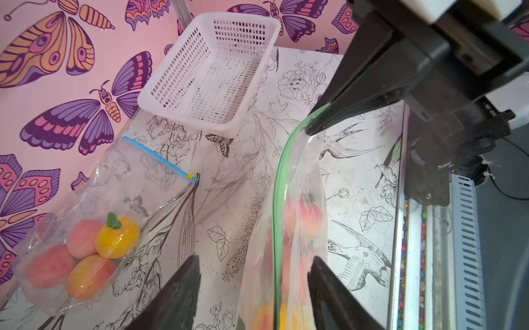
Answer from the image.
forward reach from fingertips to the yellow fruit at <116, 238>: 18.8 cm
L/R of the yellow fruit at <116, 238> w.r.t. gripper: left
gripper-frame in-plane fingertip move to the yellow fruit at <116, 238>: 26.2 cm left and 19.3 cm down
